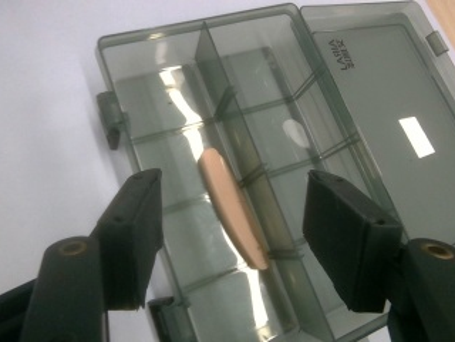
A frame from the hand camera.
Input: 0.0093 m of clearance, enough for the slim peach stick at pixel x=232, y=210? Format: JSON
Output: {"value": false}
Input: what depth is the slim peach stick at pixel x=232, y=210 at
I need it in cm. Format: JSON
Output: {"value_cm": 18.6}
